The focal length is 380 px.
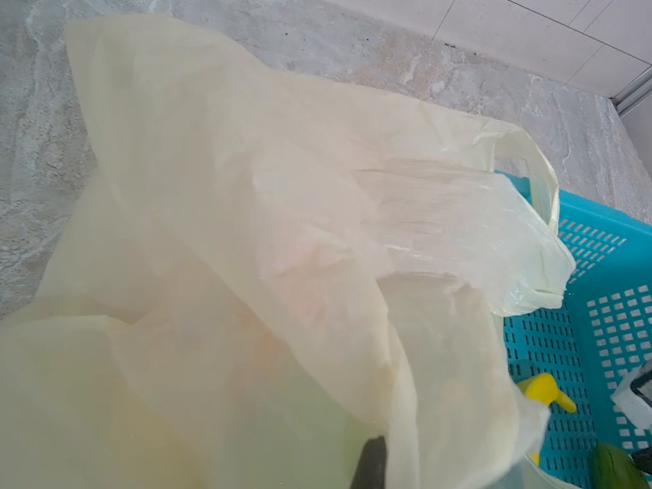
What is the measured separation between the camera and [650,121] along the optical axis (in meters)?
0.680

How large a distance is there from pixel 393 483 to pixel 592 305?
1.512 ft

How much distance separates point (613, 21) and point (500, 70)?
21.0 cm

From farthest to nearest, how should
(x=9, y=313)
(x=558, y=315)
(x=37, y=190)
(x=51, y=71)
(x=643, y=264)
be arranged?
(x=558, y=315), (x=643, y=264), (x=51, y=71), (x=37, y=190), (x=9, y=313)

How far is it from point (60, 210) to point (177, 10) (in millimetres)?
219

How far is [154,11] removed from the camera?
0.379m

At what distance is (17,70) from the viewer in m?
0.316

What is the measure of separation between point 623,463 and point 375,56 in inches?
19.05

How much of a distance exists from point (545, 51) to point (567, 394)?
51.5 cm

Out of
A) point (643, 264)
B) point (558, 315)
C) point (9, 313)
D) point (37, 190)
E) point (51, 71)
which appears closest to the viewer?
point (9, 313)

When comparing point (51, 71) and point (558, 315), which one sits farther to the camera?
point (558, 315)

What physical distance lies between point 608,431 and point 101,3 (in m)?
0.626

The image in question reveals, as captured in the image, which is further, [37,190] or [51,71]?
[51,71]

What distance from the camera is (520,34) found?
1.817ft

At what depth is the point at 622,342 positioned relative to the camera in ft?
1.224

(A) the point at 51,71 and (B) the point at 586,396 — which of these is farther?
(B) the point at 586,396

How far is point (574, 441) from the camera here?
13.82 inches

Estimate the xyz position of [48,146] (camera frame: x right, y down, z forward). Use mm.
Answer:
(-194, -66, 300)

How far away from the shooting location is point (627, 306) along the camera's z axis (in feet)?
1.231

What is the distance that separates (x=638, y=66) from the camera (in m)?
0.604

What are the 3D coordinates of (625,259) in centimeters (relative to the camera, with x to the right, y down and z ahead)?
(33.7, 1.6, 37.5)

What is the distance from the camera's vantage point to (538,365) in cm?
37.4

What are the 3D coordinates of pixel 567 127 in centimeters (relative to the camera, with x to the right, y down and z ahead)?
(39.3, -17.6, 55.2)
